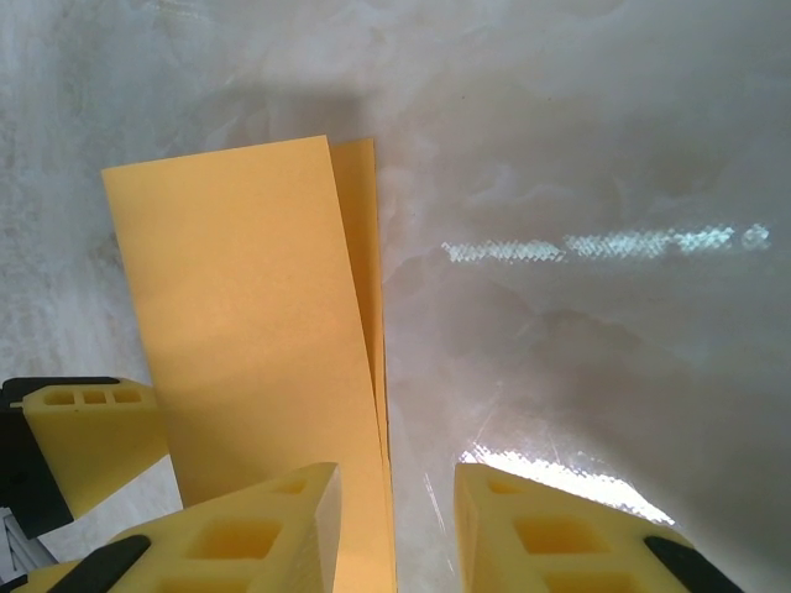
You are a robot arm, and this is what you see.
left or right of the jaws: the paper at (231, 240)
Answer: Left
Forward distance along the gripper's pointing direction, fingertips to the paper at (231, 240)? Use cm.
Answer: 6.0 centimeters
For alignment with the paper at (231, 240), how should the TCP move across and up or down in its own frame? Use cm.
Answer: 4.6 centimeters left, 2.9 centimeters up
